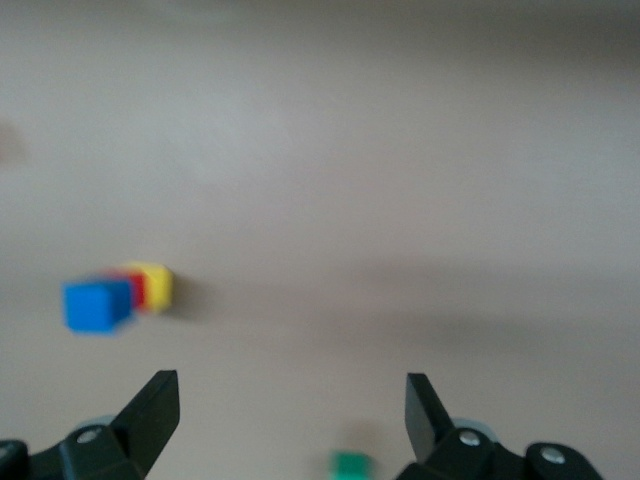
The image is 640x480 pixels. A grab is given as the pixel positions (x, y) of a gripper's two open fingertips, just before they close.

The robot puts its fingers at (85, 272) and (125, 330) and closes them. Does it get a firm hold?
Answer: Yes

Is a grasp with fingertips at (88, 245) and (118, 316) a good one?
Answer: No

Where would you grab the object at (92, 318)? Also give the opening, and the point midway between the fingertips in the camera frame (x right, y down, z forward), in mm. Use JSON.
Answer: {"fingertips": [[84, 268], [120, 335]], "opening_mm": 87, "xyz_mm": [-252, 70, 440]}

